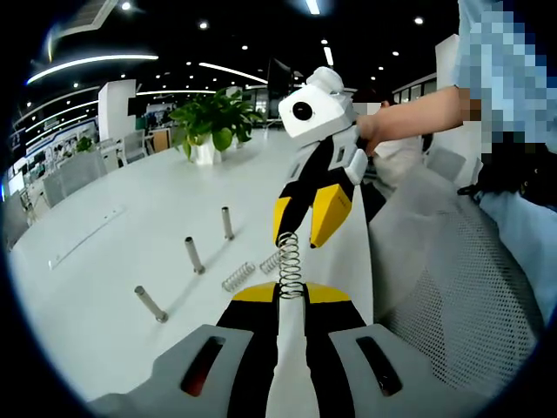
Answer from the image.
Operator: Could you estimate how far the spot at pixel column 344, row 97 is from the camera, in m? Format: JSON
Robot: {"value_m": 0.173}
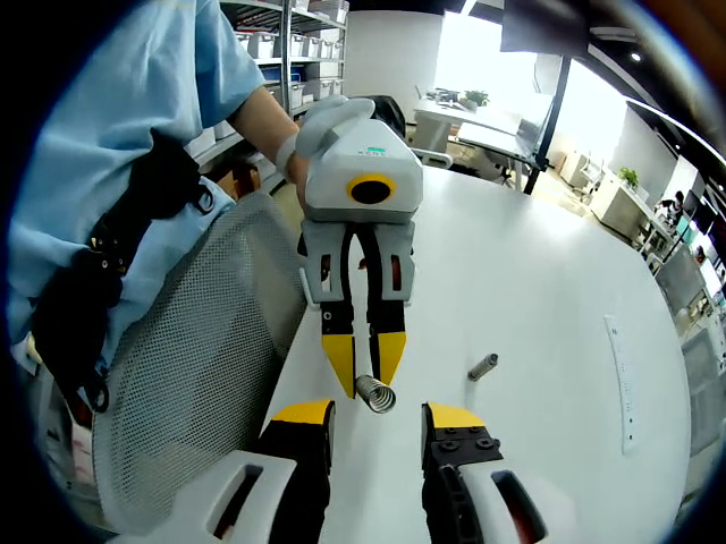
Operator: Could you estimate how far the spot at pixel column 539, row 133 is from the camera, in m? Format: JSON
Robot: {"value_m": 0.548}
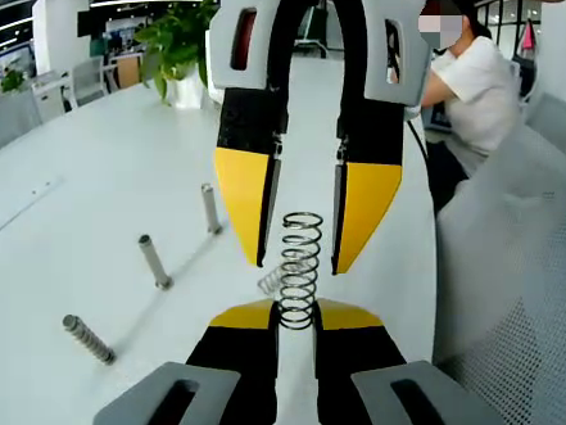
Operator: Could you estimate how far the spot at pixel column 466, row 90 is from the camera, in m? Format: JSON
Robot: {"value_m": 0.600}
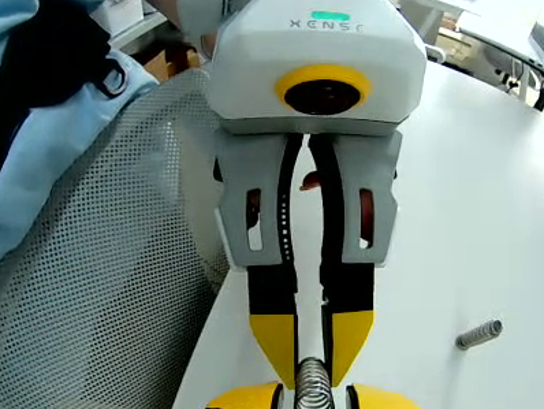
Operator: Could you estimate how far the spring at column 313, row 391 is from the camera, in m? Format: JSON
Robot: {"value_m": 0.097}
